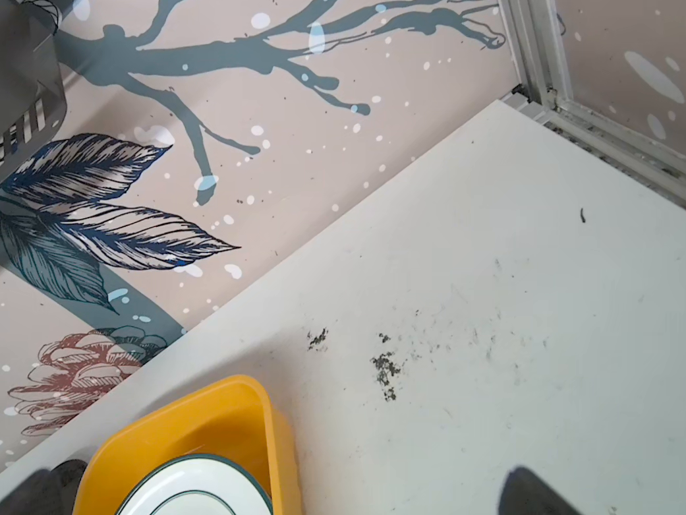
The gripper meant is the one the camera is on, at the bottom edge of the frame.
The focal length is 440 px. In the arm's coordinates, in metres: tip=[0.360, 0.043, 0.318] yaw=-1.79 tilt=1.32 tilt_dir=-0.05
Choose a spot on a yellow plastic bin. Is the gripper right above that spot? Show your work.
Yellow plastic bin: at (225, 422)
Going straight down, the gripper lands: below the image
Offset right in the image ≈ -0.251 m
Offset up in the image ≈ 0.183 m
Image right, in the arm's axes = (cos(yaw), sin(yaw)) = (cos(-1.79), sin(-1.79)) = (-0.217, -0.976)
Image up, in the arm's axes = (-sin(yaw), cos(yaw)) = (0.976, -0.217)
Move = offset right × image right + offset up × image up = -0.251 × (-0.217, -0.976) + 0.183 × (0.976, -0.217) = (0.233, 0.205) m
Goal = tip + move = (0.360, 0.043) + (0.233, 0.205) = (0.593, 0.248) m
Length of the move = √(0.233² + 0.205²) = 0.310 m
Lined up (within 0.02 m)? 0.310 ≥ 0.02, so no
